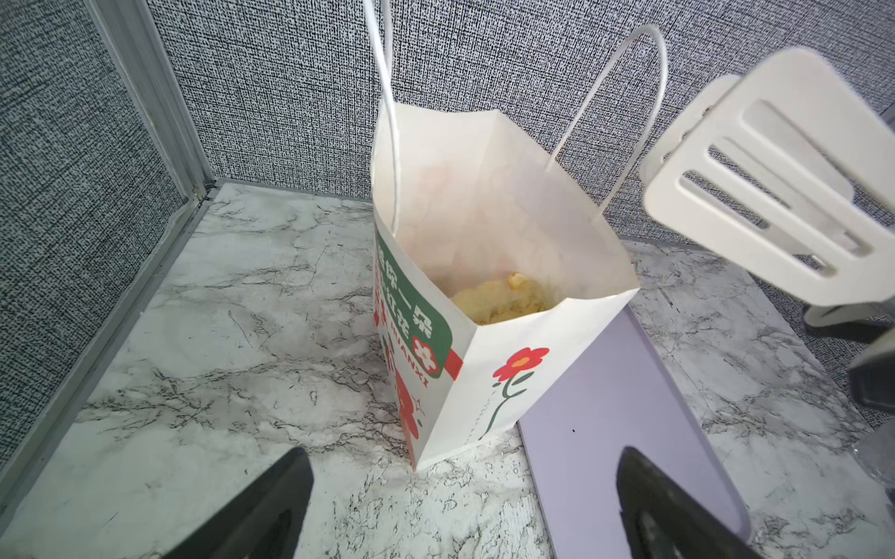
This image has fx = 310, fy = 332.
In order to align with the lilac tray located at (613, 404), should the arm translate left or right? Right.
fingertips to the lilac tray, forward component along the gripper's pointing direction only? Answer in centimetres. Approx. 25.0 cm.
